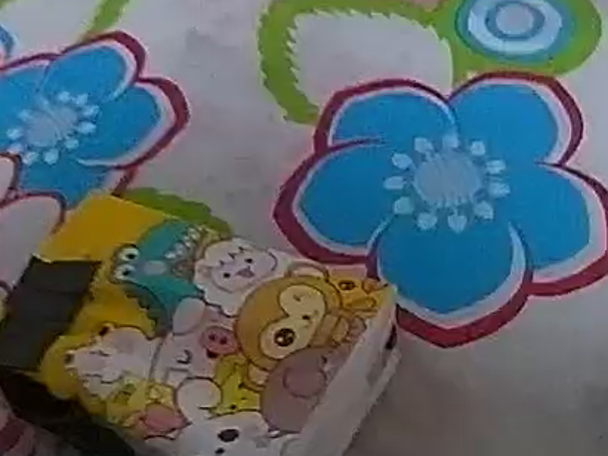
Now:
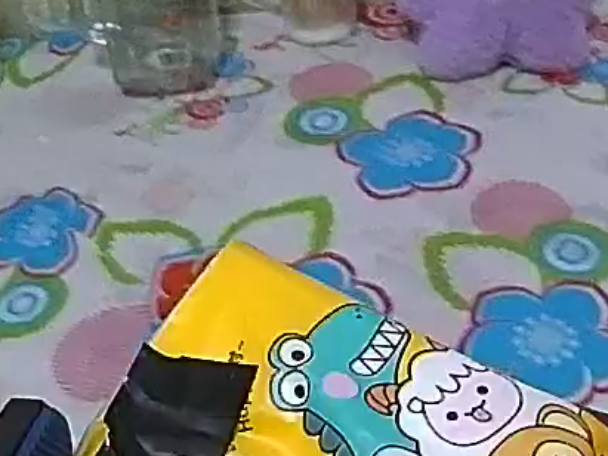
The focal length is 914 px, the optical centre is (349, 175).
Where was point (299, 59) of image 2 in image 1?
out of view
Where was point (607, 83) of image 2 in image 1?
out of view
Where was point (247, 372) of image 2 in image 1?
moved
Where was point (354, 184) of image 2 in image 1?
out of view
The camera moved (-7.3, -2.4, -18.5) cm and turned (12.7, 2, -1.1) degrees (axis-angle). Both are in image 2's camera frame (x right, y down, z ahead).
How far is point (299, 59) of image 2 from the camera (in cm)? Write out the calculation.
Match in image 1: out of view, so can't triangulate
Depth by eye: about 64.9 cm
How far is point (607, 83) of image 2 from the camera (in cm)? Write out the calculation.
Match in image 1: out of view, so can't triangulate
Depth by eye: about 59.2 cm
